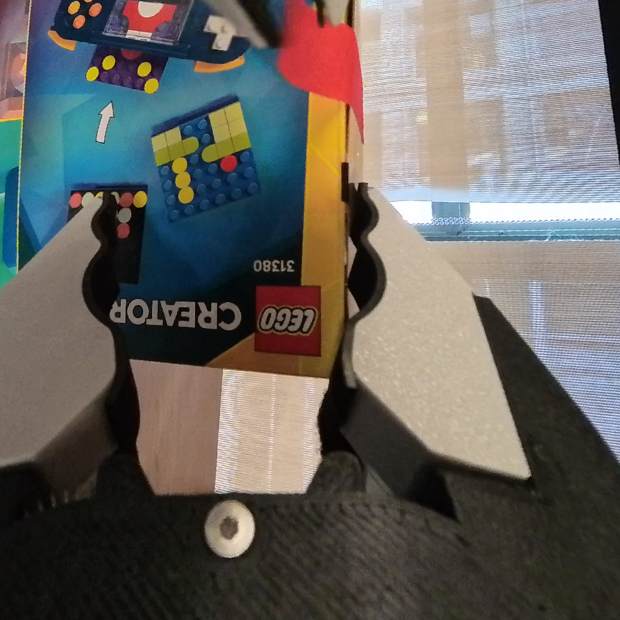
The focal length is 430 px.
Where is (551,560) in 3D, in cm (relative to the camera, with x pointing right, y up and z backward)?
(2.7, -2.8, -6.3)

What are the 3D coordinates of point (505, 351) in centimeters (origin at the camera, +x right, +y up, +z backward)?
(3.4, -0.6, -8.7)

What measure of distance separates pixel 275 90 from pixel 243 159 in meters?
0.025

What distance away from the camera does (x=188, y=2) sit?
0.135 metres

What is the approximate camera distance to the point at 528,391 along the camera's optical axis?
0.081 meters

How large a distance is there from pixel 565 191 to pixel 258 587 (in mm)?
704

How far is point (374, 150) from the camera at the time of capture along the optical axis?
68.4cm

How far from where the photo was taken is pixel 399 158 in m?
0.675

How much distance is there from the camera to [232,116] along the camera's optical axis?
0.433 ft

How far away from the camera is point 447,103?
2.176 feet

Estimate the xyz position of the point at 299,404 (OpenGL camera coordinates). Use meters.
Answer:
(-0.023, -0.131, -0.688)

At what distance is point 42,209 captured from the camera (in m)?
0.148

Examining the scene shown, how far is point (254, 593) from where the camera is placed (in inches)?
2.02

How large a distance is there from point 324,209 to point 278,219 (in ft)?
0.046

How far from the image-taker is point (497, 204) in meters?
0.647
